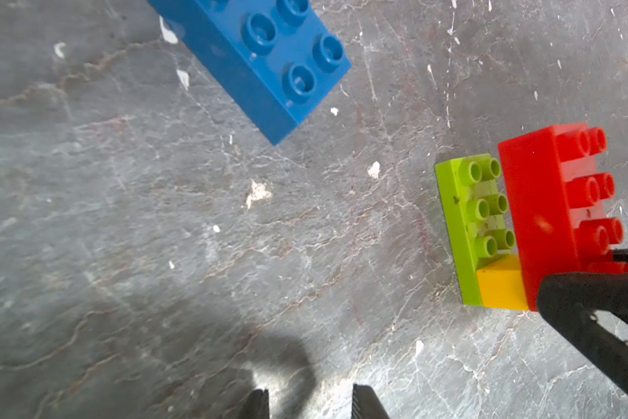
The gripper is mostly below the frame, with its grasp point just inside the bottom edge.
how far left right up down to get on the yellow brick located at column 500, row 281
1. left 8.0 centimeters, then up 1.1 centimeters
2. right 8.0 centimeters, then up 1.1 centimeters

2.

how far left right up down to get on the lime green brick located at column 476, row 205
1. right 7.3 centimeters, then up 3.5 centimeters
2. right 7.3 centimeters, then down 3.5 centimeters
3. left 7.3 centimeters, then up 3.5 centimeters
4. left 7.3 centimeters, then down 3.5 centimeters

1.

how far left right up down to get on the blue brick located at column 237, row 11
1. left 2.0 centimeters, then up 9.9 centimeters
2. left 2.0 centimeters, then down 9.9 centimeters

1.

